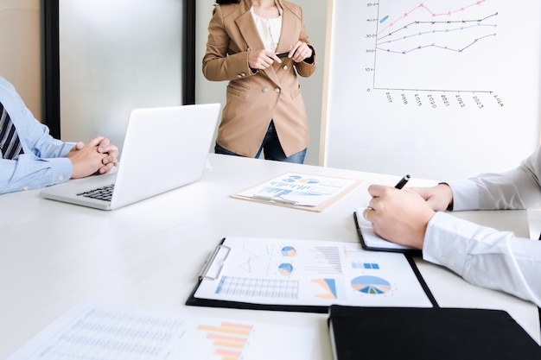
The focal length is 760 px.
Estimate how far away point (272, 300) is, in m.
1.06
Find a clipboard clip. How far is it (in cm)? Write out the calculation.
Pixel: (275, 199)
Opposite edges: (251, 196), (298, 204)
Apparent size = sqrt((298 - 251)^2 + (204 - 196)^2) = 48 px
Actual size ≈ 9.4 cm
Depth = focal length * actual size / apparent size = 760 * 9.4 / 48 = 148.8 cm
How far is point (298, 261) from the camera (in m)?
1.17
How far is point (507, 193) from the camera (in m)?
1.51
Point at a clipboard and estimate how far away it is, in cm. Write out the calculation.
Pixel: (290, 285)
Opposite edges: (199, 274), (425, 283)
Apparent size = sqrt((425 - 199)^2 + (283 - 274)^2) = 226 px
Actual size ≈ 33.0 cm
Depth = focal length * actual size / apparent size = 760 * 33.0 / 226 = 111.0 cm
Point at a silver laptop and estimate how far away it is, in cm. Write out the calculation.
Pixel: (149, 159)
Opposite edges: (43, 197), (219, 107)
Apparent size = sqrt((219 - 43)^2 + (197 - 107)^2) = 198 px
Actual size ≈ 38.8 cm
Depth = focal length * actual size / apparent size = 760 * 38.8 / 198 = 148.9 cm
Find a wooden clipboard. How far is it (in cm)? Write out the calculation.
Pixel: (295, 204)
Opposite edges: (231, 195), (360, 183)
Apparent size = sqrt((360 - 231)^2 + (195 - 183)^2) = 130 px
Actual size ≈ 26.4 cm
Depth = focal length * actual size / apparent size = 760 * 26.4 / 130 = 154.3 cm
